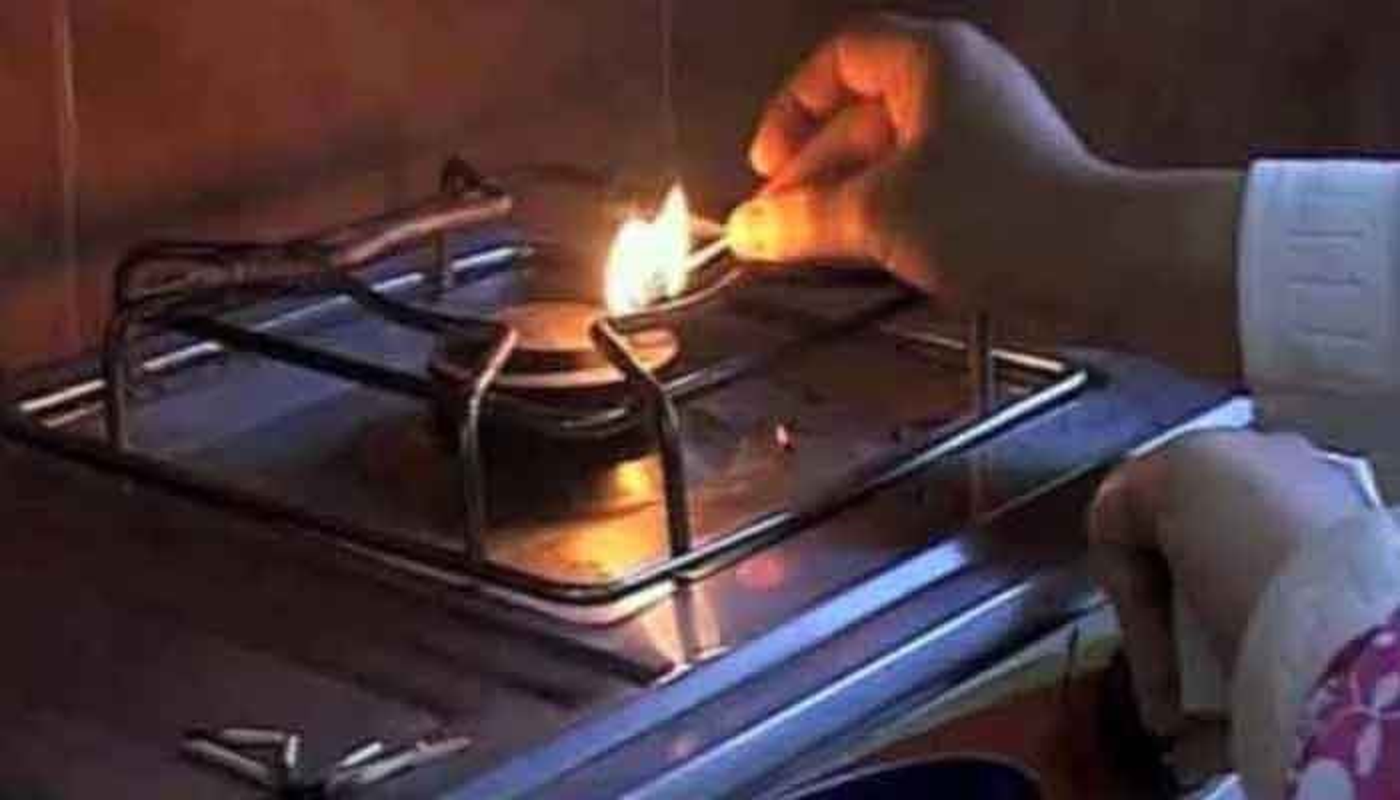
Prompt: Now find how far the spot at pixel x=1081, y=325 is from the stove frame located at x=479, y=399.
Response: about 0.6 ft

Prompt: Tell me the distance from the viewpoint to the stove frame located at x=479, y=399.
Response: about 4.8 ft

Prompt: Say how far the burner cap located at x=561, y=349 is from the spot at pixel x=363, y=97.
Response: about 0.7 ft

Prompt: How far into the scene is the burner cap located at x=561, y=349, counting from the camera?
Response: about 5.1 ft

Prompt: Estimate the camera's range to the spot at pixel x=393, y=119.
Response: about 5.7 ft

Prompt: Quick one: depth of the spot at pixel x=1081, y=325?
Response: about 4.9 ft

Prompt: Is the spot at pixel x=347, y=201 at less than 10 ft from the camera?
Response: yes

